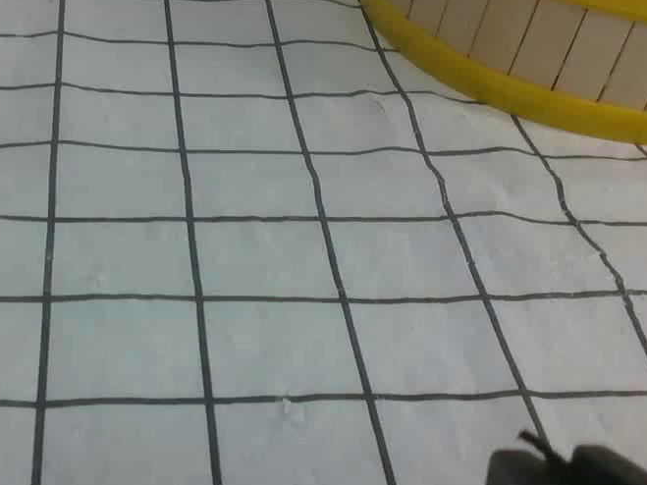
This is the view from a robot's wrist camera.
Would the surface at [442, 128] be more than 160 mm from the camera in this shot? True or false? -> True.
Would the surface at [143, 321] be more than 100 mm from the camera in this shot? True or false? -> True.
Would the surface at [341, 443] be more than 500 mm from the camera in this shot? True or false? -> False.
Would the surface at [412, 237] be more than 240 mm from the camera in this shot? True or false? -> True.
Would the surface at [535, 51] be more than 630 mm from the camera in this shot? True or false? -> False.
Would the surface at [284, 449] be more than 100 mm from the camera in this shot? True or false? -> True.
